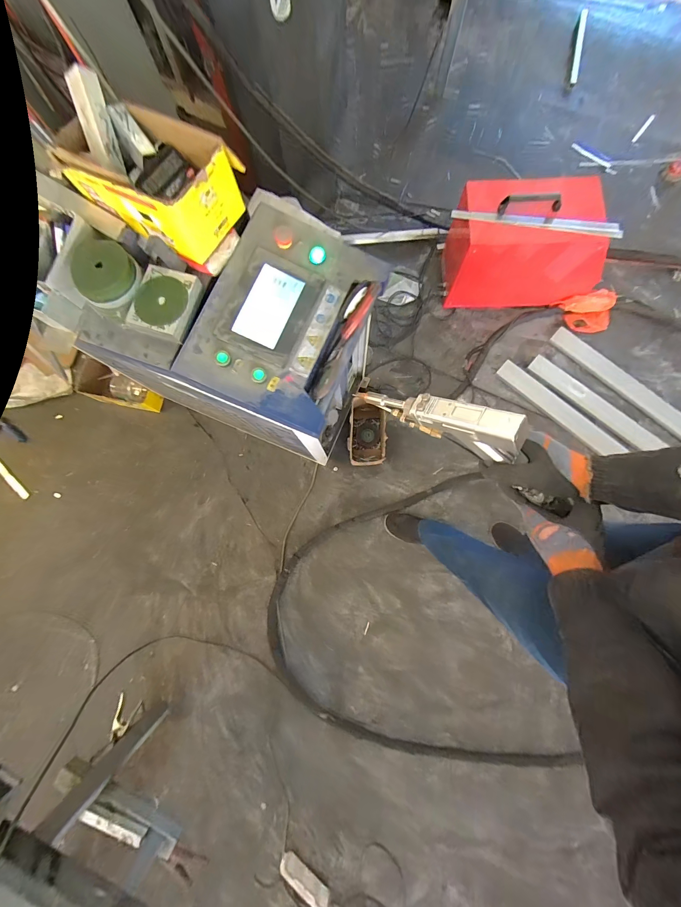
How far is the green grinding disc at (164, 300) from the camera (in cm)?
60.6
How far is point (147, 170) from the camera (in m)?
0.53
